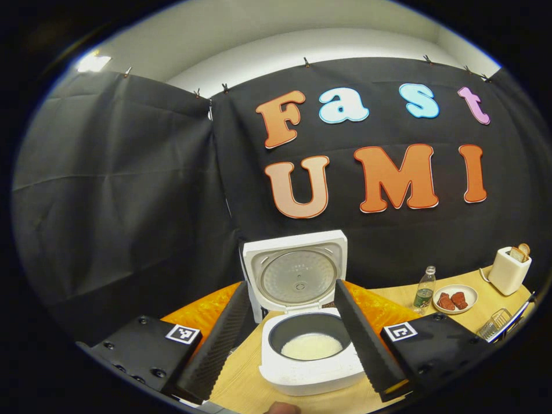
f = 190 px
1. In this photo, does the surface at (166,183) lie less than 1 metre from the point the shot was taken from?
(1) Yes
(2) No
1
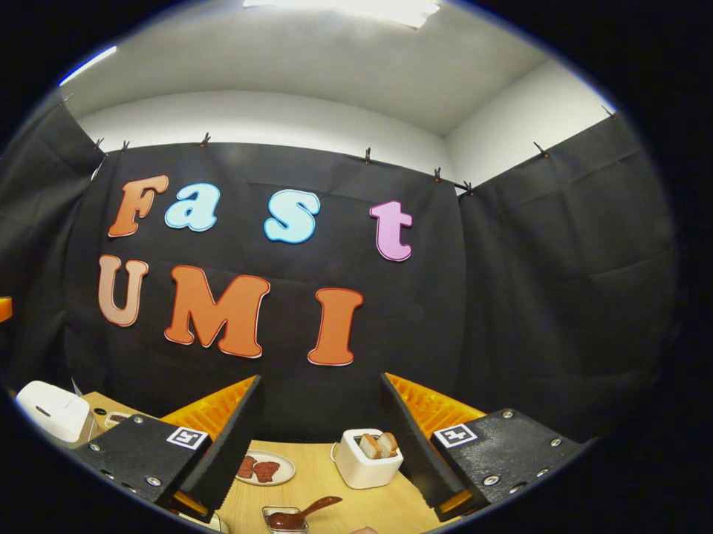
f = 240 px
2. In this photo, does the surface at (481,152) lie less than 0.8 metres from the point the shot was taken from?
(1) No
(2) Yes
1
